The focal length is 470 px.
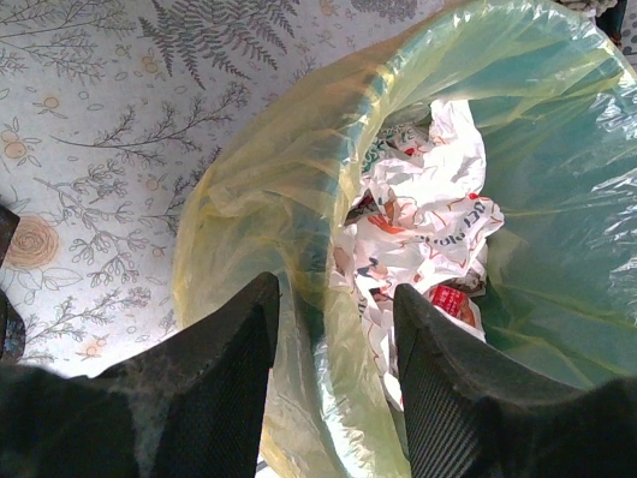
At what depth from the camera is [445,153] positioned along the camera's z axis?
0.290 m

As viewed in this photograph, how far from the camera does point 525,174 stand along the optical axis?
30.5cm

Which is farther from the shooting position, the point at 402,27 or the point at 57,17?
the point at 402,27

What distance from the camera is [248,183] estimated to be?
188 millimetres

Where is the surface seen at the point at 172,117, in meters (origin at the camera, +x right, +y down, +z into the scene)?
(-0.122, -0.102, 0.396)

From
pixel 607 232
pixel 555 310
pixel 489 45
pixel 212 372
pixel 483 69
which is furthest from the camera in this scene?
pixel 555 310

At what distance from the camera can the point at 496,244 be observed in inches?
13.24

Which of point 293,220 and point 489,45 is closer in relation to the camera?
point 293,220

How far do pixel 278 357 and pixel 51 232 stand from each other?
27.6 cm

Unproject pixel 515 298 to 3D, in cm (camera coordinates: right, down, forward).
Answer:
(14.3, 4.3, 33.3)

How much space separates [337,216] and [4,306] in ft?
0.954

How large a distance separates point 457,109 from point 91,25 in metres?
0.284

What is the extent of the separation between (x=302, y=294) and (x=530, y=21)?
0.163 meters

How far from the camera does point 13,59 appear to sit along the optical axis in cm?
34.2

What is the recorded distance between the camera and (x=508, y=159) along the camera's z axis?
0.310 m

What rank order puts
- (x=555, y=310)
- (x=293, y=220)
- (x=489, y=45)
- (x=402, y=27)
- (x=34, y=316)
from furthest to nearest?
(x=402, y=27), (x=34, y=316), (x=555, y=310), (x=489, y=45), (x=293, y=220)

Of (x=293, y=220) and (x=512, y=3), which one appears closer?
(x=293, y=220)

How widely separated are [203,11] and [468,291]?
1.055 ft

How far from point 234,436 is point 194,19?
0.393 meters

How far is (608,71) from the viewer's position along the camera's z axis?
0.235 metres

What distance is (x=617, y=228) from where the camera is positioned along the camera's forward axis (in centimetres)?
27.4

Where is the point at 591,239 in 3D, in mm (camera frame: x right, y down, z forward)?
(172, 0, 285)

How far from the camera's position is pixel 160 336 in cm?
39.8
